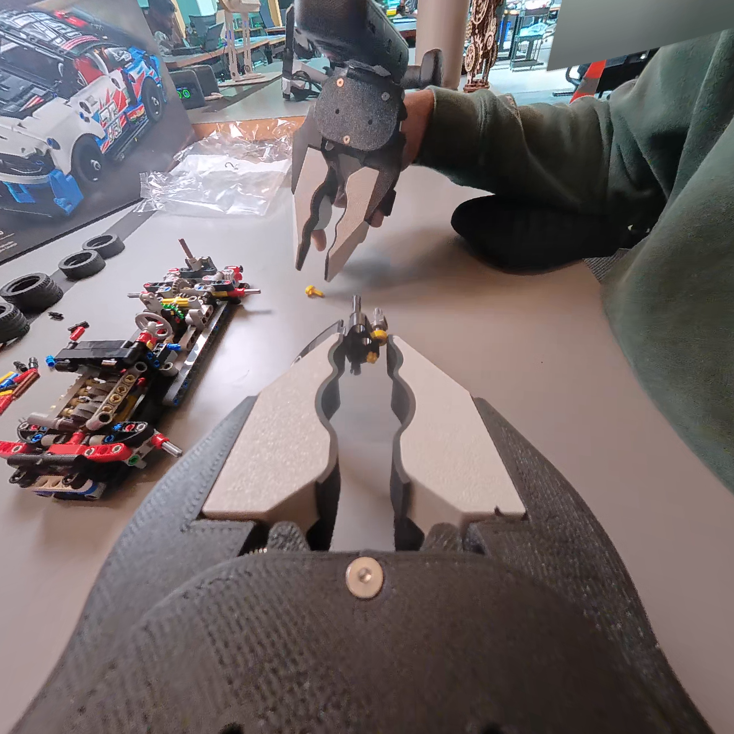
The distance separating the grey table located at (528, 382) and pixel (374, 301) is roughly 6.0 inches.
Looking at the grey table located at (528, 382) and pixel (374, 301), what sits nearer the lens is the grey table located at (528, 382).
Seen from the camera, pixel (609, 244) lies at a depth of 12.4 inches.
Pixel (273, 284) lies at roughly 12.9 inches from the camera.
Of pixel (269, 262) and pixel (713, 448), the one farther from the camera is pixel (269, 262).
